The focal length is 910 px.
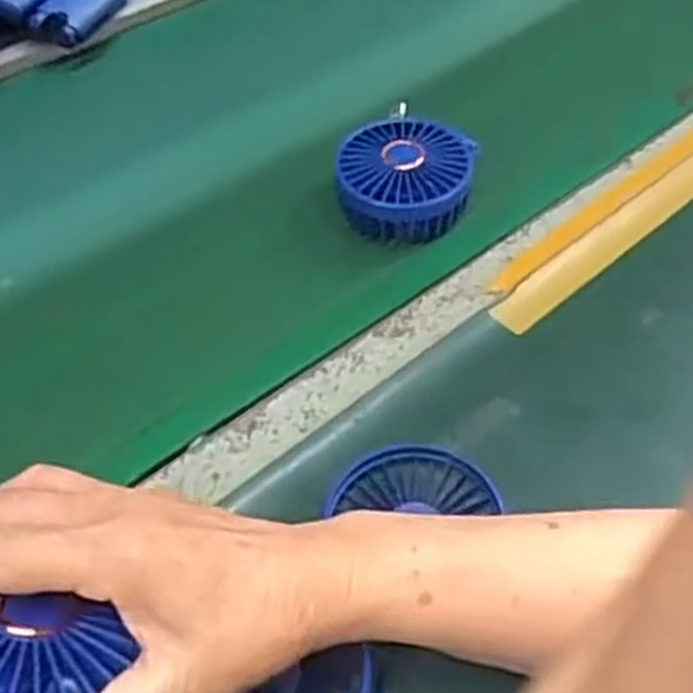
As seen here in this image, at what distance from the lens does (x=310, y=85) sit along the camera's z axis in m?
0.691

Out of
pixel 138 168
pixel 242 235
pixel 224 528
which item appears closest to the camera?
pixel 224 528

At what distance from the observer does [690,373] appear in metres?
0.505

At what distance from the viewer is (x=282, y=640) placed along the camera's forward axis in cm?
32.5

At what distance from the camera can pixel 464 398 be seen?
0.496 metres

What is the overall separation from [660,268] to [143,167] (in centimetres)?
36.1

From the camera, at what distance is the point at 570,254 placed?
21.56 inches

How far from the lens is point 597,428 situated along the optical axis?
1.615ft

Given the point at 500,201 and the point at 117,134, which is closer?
the point at 117,134

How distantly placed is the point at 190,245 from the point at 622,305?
0.269 m

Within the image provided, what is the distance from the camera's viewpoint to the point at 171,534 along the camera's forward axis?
322 mm

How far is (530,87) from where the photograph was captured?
72.4 cm

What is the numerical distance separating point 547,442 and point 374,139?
22.9 cm

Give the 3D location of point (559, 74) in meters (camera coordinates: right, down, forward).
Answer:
(0.177, -0.226, 0.728)

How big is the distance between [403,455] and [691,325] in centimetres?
19.2

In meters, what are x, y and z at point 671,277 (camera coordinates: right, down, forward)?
(0.198, -0.042, 0.538)

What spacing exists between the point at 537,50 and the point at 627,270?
0.253 m

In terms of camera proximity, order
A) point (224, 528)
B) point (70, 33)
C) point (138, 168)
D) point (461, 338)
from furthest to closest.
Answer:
point (70, 33)
point (138, 168)
point (461, 338)
point (224, 528)

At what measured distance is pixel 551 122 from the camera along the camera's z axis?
0.753 meters

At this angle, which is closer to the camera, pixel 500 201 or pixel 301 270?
pixel 301 270

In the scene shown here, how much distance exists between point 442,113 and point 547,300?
254mm

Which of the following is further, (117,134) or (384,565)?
(117,134)

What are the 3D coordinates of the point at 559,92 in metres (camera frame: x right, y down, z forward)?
(0.180, -0.213, 0.739)
